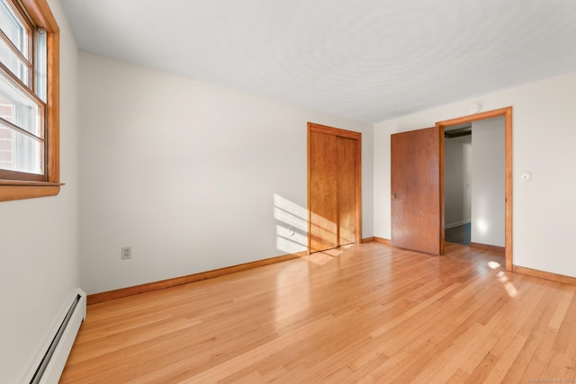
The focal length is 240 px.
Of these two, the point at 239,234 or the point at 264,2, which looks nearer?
the point at 264,2

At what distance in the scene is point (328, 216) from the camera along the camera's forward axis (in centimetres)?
409

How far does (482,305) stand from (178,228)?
303 cm

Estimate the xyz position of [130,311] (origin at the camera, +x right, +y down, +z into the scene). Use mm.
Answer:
(-1353, 1026, 2047)

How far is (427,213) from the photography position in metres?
3.83

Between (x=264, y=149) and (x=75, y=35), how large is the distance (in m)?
2.07

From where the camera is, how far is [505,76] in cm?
271

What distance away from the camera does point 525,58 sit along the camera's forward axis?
2305 mm

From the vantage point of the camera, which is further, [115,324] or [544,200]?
[544,200]

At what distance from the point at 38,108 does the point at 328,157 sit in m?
3.45

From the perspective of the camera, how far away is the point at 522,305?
2129 millimetres

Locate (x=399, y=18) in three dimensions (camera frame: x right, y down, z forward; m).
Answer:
(0.82, -1.28, 1.77)

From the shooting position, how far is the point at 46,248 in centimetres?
131

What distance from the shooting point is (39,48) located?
144 centimetres

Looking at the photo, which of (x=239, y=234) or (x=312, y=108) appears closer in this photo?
(x=239, y=234)

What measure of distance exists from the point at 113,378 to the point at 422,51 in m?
3.30

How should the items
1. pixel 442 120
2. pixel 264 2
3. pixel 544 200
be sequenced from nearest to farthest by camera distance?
pixel 264 2 < pixel 544 200 < pixel 442 120

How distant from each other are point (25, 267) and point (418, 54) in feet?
10.2

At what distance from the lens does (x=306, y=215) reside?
376cm

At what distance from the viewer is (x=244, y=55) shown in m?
2.26

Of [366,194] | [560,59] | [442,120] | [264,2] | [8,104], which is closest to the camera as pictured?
[8,104]

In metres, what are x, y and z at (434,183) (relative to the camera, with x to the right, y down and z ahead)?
(2.30, -0.13, 3.75)

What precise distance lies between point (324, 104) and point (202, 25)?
84.6 inches
